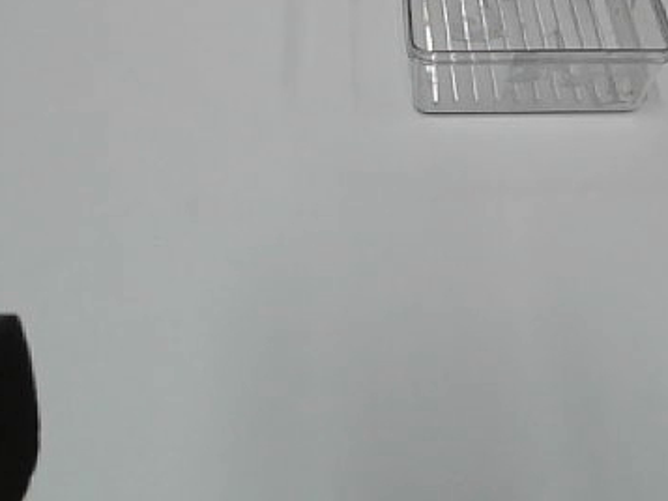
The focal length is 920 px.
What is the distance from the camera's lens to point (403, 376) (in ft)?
1.29

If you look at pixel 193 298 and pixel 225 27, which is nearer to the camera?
pixel 193 298

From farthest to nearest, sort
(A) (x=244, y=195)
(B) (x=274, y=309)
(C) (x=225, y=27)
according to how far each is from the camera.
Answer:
1. (C) (x=225, y=27)
2. (A) (x=244, y=195)
3. (B) (x=274, y=309)

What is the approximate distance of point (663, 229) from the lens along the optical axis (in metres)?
0.43

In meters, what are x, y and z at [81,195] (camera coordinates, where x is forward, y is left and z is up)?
(0.446, 0.118, 0.027)

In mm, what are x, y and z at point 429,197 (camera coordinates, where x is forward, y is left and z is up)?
(443, -46, 25)

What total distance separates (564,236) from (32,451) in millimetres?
337

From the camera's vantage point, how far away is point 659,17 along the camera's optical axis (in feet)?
1.47

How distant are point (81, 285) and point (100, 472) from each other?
85 millimetres

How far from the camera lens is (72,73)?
0.49m

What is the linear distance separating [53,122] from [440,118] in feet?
0.64

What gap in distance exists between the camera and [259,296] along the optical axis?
16.33 inches

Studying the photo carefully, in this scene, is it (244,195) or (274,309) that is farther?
(244,195)

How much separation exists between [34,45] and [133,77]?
2.34 inches

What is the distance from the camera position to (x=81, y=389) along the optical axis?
1.287 ft

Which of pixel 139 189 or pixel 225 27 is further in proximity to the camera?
pixel 225 27

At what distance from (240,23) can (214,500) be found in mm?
262

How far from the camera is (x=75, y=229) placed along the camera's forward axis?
0.44 metres

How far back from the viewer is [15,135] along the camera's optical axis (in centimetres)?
46.7

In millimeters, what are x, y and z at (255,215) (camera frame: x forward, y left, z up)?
(438, 37, 16)

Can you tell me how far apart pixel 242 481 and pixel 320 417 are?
3.8 centimetres

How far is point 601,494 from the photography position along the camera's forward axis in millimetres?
364

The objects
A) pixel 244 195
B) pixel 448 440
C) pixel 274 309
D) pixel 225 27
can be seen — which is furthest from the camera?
pixel 225 27
